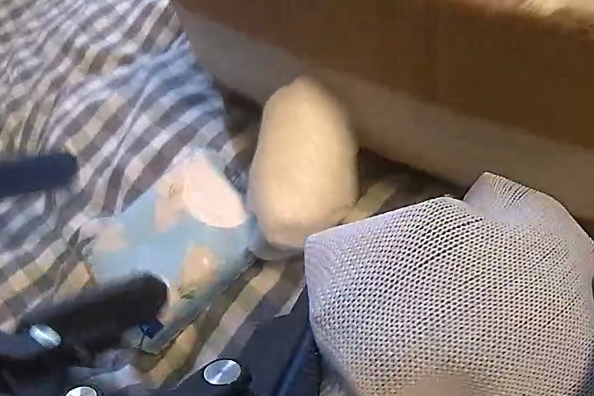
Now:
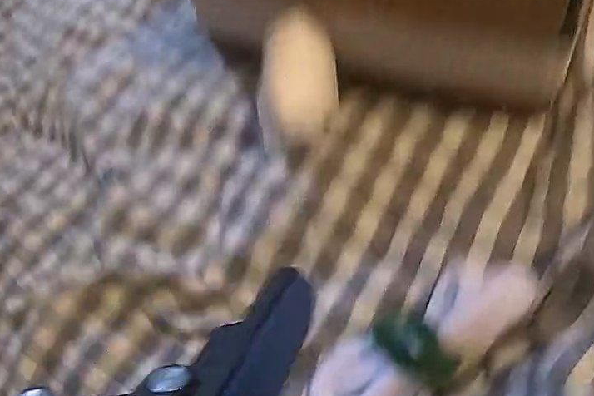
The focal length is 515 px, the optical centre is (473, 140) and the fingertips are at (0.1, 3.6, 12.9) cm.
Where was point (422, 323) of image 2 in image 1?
out of view
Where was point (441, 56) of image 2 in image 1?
[497, 148]
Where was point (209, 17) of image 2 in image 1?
[208, 57]
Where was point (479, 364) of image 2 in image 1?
out of view
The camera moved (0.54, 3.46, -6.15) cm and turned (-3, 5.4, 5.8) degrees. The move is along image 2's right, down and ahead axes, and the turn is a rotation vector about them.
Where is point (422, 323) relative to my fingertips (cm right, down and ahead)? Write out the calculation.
In image 1: out of view, so can't triangulate
Depth by eye ≈ 17.9 cm
Right of the camera ≈ -1.9 cm
Down from the camera ≈ 6.7 cm
From the fingertips = (right, down, depth) - fingertips = (-1.9, 6.7, 17.9) - (0.1, 3.6, 12.9) = (-2.0, 3.1, 5.0) cm
If I closed now, would that point be between the fingertips? no
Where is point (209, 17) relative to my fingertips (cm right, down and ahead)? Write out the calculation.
In image 1: (208, 57)
Lens distortion: too large to triangulate
Depth by eye ≈ 25.7 cm
Right of the camera ≈ -14.9 cm
Down from the camera ≈ -6.9 cm
From the fingertips = (right, down, depth) - fingertips = (-14.9, -6.9, 25.7) - (0.1, 3.6, 12.9) = (-15.0, -10.5, 12.8) cm
If I closed now, would that point be between the fingertips? no
